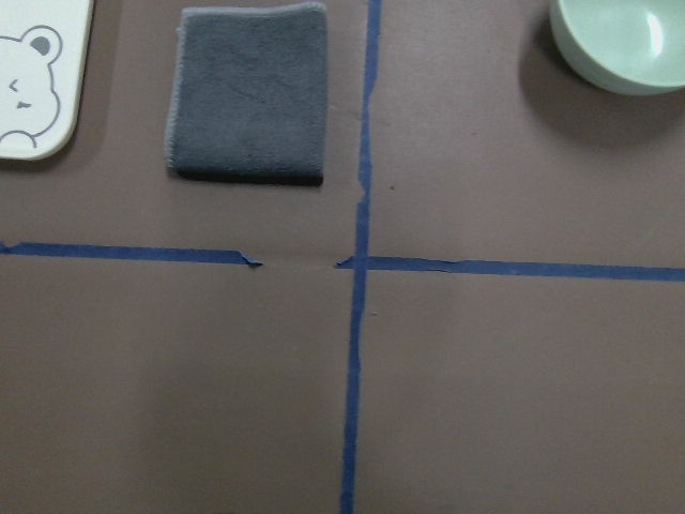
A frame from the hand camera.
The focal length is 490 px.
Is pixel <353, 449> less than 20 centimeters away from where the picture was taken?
no
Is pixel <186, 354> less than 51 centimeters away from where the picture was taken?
yes
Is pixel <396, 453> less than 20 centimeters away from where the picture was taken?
no
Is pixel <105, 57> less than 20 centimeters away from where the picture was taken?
no
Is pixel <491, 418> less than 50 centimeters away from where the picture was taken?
yes
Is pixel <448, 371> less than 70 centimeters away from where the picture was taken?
yes
